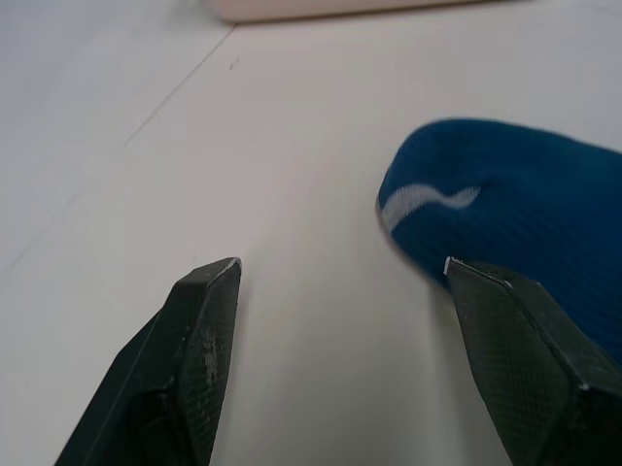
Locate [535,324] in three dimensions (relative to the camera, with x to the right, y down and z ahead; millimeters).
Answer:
(37, 15, 62)

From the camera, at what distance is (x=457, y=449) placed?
0.290 feet

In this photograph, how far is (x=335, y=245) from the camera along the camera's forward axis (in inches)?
5.20

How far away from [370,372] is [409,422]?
0.051ft

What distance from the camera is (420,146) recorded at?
4.89 inches

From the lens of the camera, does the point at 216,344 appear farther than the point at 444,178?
No

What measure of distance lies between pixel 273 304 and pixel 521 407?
0.07 metres

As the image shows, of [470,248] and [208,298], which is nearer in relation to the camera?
[208,298]

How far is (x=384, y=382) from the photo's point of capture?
0.10m

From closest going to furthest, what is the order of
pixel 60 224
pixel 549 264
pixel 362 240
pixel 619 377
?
pixel 619 377 → pixel 549 264 → pixel 362 240 → pixel 60 224

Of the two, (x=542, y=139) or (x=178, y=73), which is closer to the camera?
(x=542, y=139)

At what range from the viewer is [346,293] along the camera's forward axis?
120 mm

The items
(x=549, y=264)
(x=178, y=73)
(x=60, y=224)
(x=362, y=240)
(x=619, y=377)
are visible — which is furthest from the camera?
(x=178, y=73)

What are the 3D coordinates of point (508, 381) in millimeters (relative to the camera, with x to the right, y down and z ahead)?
(36, 27, 67)

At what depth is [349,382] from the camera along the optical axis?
0.334ft

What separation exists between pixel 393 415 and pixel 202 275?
0.06 meters

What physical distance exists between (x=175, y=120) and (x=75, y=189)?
0.203 ft

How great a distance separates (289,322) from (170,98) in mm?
171

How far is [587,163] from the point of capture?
0.11 meters

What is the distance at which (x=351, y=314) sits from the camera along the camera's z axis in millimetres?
115

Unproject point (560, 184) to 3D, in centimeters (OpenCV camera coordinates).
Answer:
(7.1, -1.3, 10.8)

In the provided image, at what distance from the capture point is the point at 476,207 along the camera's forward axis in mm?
107

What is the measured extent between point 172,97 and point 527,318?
22.2 cm
